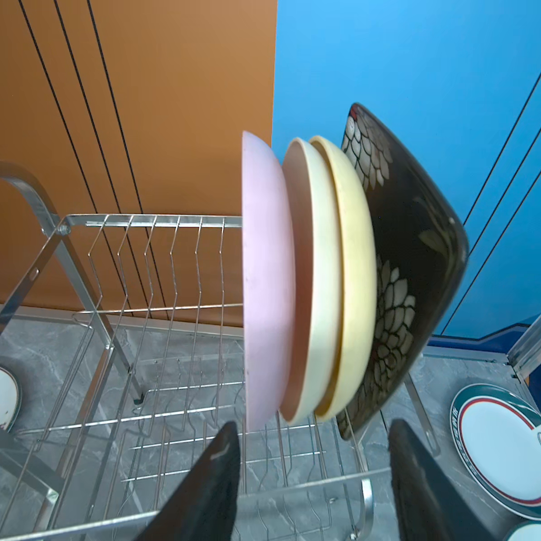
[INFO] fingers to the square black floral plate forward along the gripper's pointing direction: 4.3 in
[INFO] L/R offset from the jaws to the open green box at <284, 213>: open green box not found
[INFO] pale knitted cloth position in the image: not in view
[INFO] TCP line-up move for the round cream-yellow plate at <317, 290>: right 0.1 in, up 0.4 in
